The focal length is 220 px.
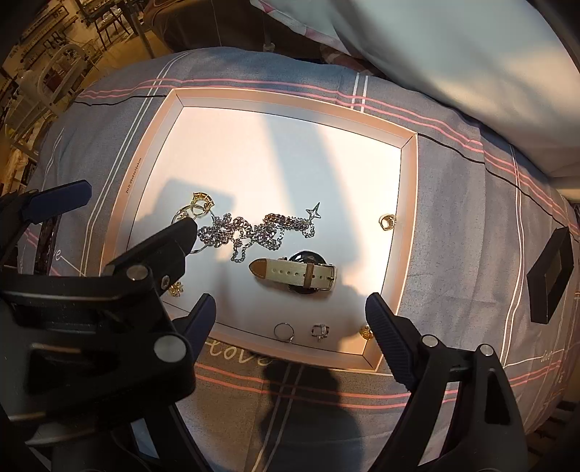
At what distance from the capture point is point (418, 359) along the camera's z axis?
0.208 feet

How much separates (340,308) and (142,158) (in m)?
0.267

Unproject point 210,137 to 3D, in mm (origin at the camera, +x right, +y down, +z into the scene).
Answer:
(-91, -112, 229)

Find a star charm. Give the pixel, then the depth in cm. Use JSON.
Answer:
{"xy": [313, 211], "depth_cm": 21.5}

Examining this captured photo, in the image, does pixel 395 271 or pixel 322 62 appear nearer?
pixel 395 271

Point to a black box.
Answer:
[551,272]

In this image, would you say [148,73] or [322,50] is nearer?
[148,73]

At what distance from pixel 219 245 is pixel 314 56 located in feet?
1.530

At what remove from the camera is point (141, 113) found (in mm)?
242

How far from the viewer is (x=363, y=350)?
0.195m

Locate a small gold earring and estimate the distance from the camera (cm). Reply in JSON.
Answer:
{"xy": [387, 221], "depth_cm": 21.4}

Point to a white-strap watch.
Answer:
(297,272)

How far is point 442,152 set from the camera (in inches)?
8.57

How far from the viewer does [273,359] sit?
0.650 ft

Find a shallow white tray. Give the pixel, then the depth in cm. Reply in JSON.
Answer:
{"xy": [407, 218], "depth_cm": 18.9}

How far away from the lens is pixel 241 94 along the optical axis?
0.680 feet

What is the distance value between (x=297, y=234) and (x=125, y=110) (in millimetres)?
337

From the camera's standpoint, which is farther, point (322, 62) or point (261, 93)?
point (322, 62)

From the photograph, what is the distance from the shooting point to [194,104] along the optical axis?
0.765 ft

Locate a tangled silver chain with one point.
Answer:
(253, 232)

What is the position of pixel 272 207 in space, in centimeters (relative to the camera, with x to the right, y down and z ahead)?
(-1.6, -2.6, 21.5)

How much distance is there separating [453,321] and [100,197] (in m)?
0.481

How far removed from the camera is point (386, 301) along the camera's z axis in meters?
0.188
